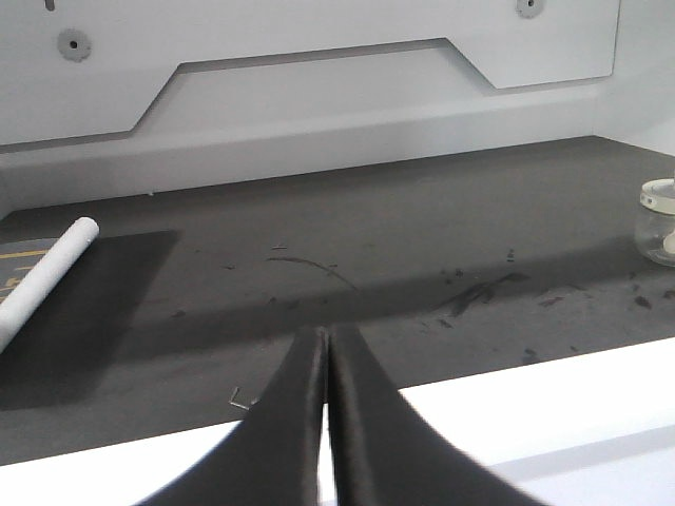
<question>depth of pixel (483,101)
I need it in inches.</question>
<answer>42.3 in</answer>
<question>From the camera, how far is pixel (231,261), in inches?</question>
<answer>26.4 in</answer>
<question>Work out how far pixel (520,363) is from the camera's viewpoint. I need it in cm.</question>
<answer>43.3 cm</answer>
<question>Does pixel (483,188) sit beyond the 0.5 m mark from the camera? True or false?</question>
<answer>True</answer>
